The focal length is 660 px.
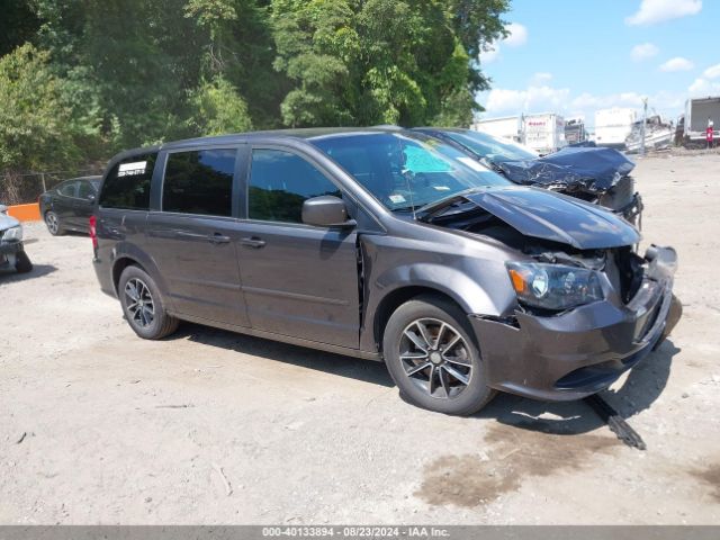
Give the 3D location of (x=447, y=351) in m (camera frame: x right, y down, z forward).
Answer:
(0.54, 0.51, 4.07)

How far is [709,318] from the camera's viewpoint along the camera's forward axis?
228 inches

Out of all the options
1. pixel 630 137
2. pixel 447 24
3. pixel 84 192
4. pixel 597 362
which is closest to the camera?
pixel 597 362

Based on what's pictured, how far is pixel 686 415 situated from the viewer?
4.00 metres

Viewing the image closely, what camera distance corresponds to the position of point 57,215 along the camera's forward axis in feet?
48.2

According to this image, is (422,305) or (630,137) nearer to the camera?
(422,305)

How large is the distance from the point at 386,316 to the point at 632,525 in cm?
198

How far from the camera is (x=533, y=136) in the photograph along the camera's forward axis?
36688mm

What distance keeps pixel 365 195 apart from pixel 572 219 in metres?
1.35

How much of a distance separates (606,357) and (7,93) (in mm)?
20923

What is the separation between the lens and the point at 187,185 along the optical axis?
18.4ft

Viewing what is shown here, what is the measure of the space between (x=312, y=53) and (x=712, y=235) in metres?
19.5

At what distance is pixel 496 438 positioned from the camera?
3873 mm

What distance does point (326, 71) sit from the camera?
987 inches

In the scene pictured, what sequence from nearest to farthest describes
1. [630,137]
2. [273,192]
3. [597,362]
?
1. [597,362]
2. [273,192]
3. [630,137]

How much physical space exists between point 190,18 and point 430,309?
82.0ft

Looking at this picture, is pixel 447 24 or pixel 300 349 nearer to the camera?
pixel 300 349

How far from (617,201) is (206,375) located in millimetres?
5456

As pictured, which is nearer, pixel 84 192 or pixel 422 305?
pixel 422 305

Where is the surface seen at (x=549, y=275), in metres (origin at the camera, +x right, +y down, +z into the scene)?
(1.07, 0.03, 3.70)

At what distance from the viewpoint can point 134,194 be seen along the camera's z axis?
6203 mm

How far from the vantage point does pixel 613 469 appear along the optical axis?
3.45 m

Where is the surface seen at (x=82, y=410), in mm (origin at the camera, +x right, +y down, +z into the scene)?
(-1992, 1006, 4711)
